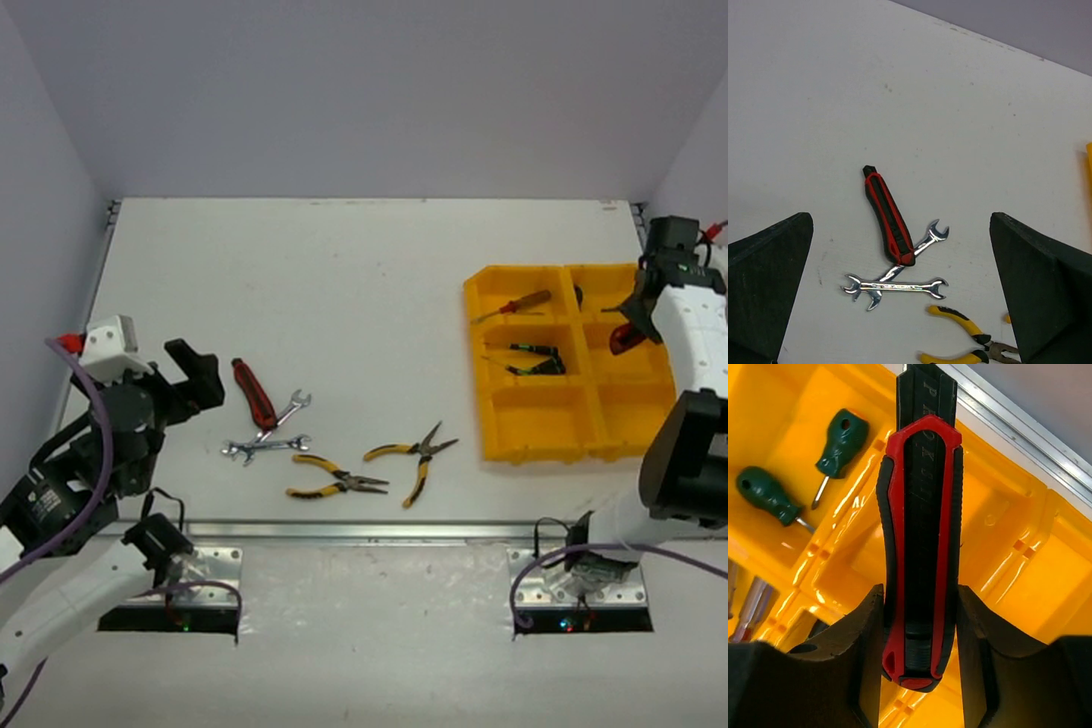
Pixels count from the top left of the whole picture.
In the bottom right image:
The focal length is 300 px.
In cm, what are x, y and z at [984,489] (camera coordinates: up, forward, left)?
(5.3, 27.6, -6.9)

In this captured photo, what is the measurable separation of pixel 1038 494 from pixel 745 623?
29.0 centimetres

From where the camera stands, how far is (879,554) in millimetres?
294

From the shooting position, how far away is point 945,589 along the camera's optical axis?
0.126 meters

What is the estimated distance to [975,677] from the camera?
0.082m

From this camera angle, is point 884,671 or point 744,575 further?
point 744,575

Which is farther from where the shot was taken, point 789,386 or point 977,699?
point 789,386

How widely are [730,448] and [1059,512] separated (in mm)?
268

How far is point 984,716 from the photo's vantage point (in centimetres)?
7.0

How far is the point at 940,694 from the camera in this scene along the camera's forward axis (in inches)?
9.15

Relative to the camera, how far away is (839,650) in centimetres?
7.3

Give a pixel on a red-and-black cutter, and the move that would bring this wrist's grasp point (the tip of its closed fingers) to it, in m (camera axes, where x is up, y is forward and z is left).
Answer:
(920, 516), offset (0.036, -0.033, 0.001)

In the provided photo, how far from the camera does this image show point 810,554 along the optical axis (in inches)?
8.78

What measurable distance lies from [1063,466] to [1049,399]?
0.064 m

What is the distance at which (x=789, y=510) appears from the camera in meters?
0.272

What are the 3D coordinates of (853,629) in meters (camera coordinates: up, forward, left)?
(-0.026, 0.092, 0.017)

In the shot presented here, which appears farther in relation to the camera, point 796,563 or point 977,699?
point 796,563

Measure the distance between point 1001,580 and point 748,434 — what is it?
0.233 metres
